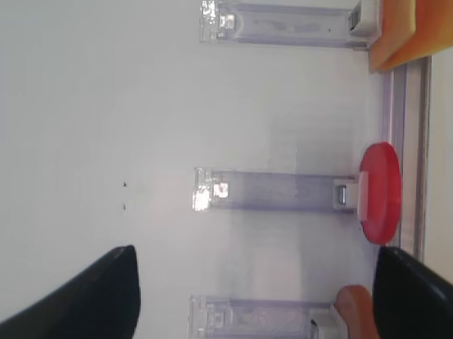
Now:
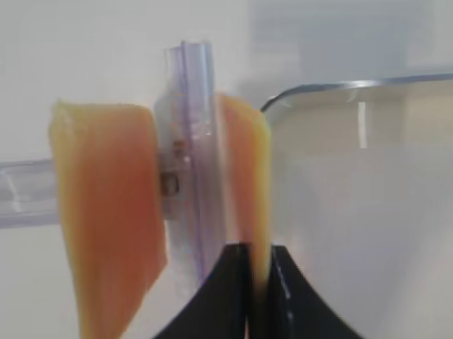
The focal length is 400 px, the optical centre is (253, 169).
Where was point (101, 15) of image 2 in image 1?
out of view
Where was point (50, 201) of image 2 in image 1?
[299, 33]
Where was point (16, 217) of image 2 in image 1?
[277, 40]
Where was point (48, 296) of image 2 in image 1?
[284, 93]
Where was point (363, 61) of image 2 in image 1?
out of view
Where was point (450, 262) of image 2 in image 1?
out of view
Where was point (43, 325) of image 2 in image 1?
[275, 112]
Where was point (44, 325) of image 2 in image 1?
[276, 112]
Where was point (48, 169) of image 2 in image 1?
[303, 13]
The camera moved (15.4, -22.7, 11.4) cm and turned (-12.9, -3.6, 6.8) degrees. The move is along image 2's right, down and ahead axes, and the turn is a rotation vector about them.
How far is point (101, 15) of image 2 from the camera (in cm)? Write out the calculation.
Match in image 1: out of view, so can't triangulate
Estimated depth ≈ 19.3 cm
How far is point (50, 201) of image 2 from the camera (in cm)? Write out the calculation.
Match in image 1: (299, 33)
Lens distortion: small
Without the rotation = (299, 33) rotated by (12.9, 3.6, -6.8) degrees = (307, -86)
Disparity in y = -86 - 201 = -287 px
Pixels from centre = -86 - 169 = -255 px
Depth = (focal length · move down - pixels from centre · move ahead) / disparity = (400 · (-22.7) - (-255) · 11.4) / (-287) = (-9080 - (-2907)) / (-287) = -6173 / (-287) = 21.5 cm
